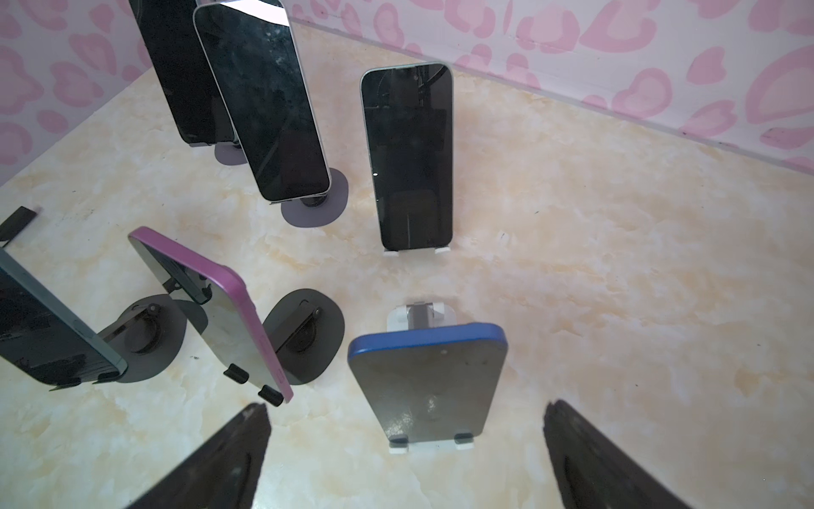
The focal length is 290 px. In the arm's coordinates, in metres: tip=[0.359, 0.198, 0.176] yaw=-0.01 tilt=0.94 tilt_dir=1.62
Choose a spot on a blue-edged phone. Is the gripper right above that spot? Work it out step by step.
Blue-edged phone: pixel (427, 373)
Spot straight below the gripper: (417, 416)
Gap right in the image ≈ 0.007 m
Gap up in the image ≈ 0.017 m
Image right, in the arm's axes = (cos(yaw), sin(yaw)) = (cos(-0.01), sin(-0.01)) = (1.000, -0.010)
Image up, in the arm's axes = (-sin(yaw), cos(yaw)) = (0.010, 1.000)
Move = gap right · image right + gap up · image up = 0.007 · (1.000, -0.010) + 0.017 · (0.010, 1.000) = (0.007, 0.017) m
New position = tip + move = (0.359, 0.198) + (0.007, 0.017) = (0.366, 0.215) m
Length of the move = √(0.007² + 0.017²) = 0.018 m
Lined up (within 0.02 m)? 0.018 < 0.02, so yes
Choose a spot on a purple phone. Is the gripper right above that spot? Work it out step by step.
Purple phone: pixel (218, 306)
Spot straight below the gripper: (417, 416)
Gap right in the image ≈ -0.098 m
Gap up in the image ≈ 0.046 m
Image right, in the arm's axes = (cos(yaw), sin(yaw)) = (cos(-0.01), sin(-0.01)) = (1.000, -0.010)
Image up, in the arm's axes = (-sin(yaw), cos(yaw)) = (0.010, 1.000)
Move = gap right · image right + gap up · image up = -0.098 · (1.000, -0.010) + 0.046 · (0.010, 1.000) = (-0.098, 0.047) m
New position = tip + move = (0.359, 0.198) + (-0.098, 0.047) = (0.261, 0.245) m
Length of the move = √((-0.098)² + 0.047²) = 0.109 m
Lined up (within 0.02 m)? 0.109 ≥ 0.02, so no
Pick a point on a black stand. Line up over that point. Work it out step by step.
Black stand: pixel (145, 336)
Spot straight below the gripper: (417, 416)
Gap right in the image ≈ -0.278 m
Gap up in the image ≈ 0.063 m
Image right, in the arm's axes = (cos(yaw), sin(yaw)) = (cos(-0.01), sin(-0.01)) = (1.000, -0.010)
Image up, in the arm's axes = (-sin(yaw), cos(yaw)) = (0.010, 1.000)
Move = gap right · image right + gap up · image up = -0.278 · (1.000, -0.010) + 0.063 · (0.010, 1.000) = (-0.277, 0.066) m
New position = tip + move = (0.359, 0.198) + (-0.277, 0.066) = (0.082, 0.264) m
Length of the move = √((-0.277)² + 0.066²) = 0.285 m
Lined up before moving (within 0.02 m)? 0.285 ≥ 0.02, so no
